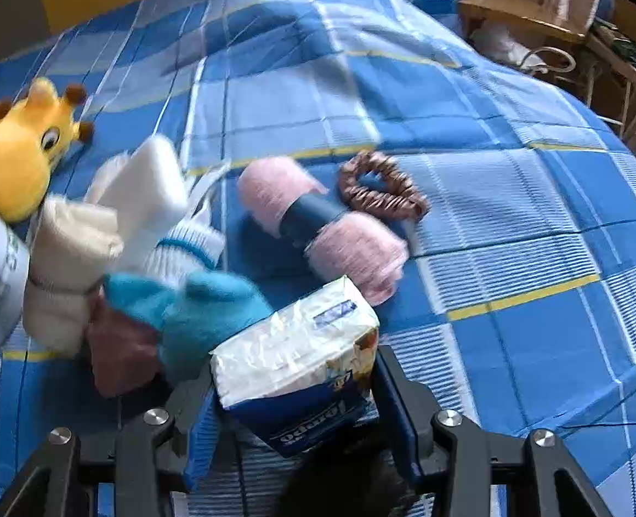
the surface at (114, 330) depth value	5.8 inches.
distance from camera to the surface at (134, 208)	6.0 inches.
camera distance difference the surface at (43, 108) vs the surface at (39, 379)	1.6 inches.
the surface at (529, 401) depth value	6.6 inches.
the surface at (222, 165) z-depth	10.5 inches.
the surface at (277, 183) depth estimate	8.3 inches.
distance between the surface at (277, 183) and the surface at (529, 401)	8.4 inches.
